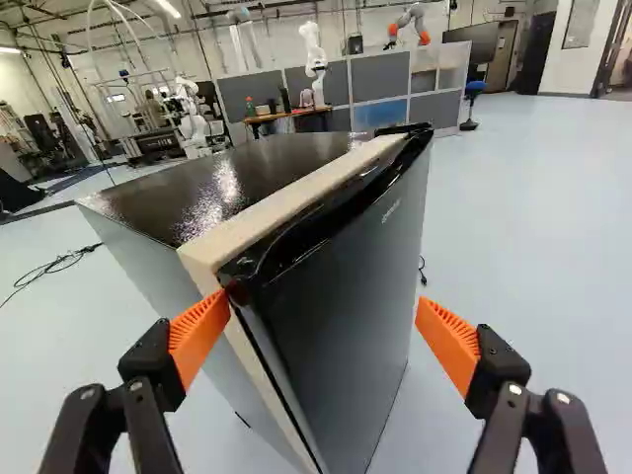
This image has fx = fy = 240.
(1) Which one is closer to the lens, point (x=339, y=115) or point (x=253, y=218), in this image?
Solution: Point (x=253, y=218).
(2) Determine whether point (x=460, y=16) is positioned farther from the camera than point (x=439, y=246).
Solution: Yes.
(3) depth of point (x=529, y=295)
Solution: 107cm.
